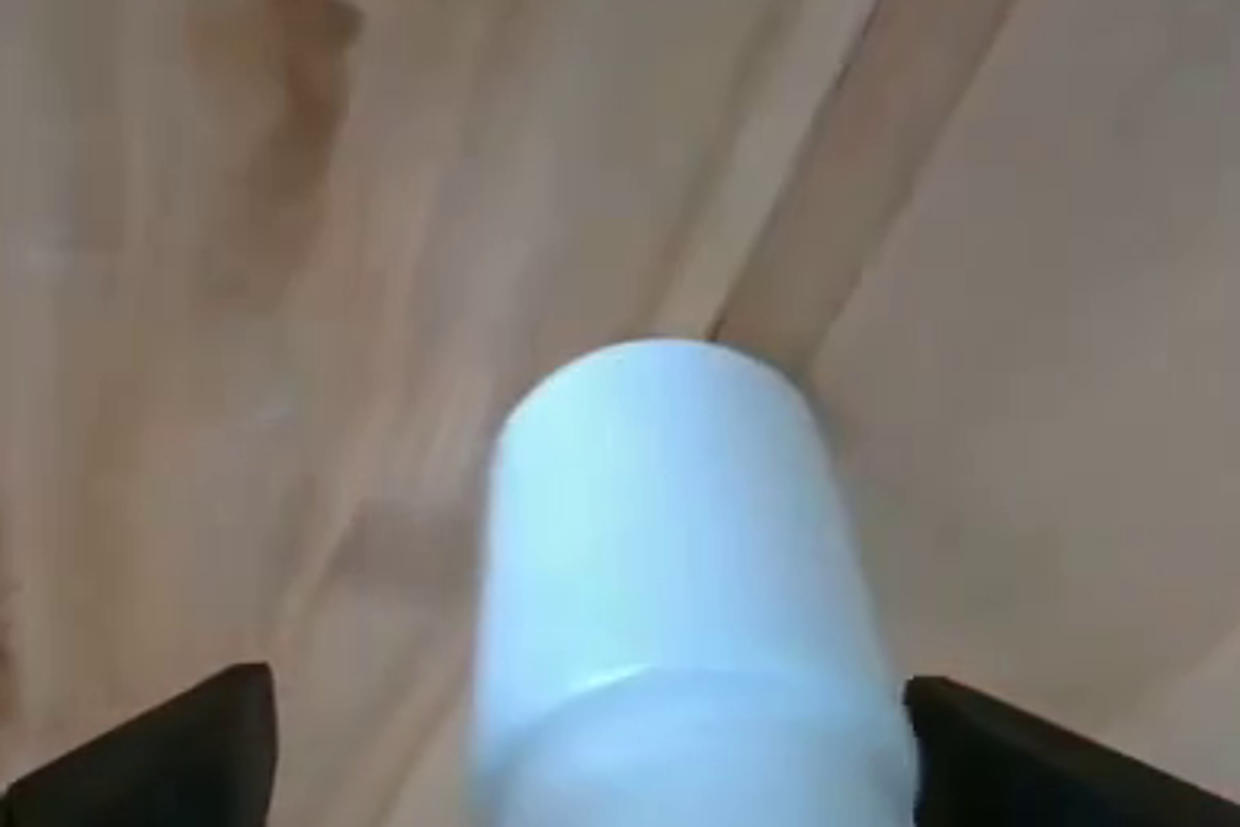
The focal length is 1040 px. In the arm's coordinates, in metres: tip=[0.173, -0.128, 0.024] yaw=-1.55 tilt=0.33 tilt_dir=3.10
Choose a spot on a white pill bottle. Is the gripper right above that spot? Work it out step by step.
White pill bottle: at (671, 607)
Spot straight below the gripper: (592, 506)
Offset right in the image ≈ 0.005 m
Offset up in the image ≈ 0.025 m (measured parallel to the ground, though from here the point appears below the landing spot)
Image right, in the arm's axes = (cos(yaw), sin(yaw)) = (cos(-1.55), sin(-1.55)) = (0.021, -1.000)
Image up, in the arm's axes = (-sin(yaw), cos(yaw)) = (1.000, 0.021)
Move = offset right × image right + offset up × image up = 0.005 × (0.021, -1.000) + 0.025 × (1.000, 0.021) = (0.025, -0.004) m
Goal = tip + move = (0.173, -0.128) + (0.025, -0.004) = (0.198, -0.132) m
Length of the move = √(0.025² + (-0.004)²) = 0.025 m
Lined up (within 0.02 m)? 0.025 ≥ 0.02, so no
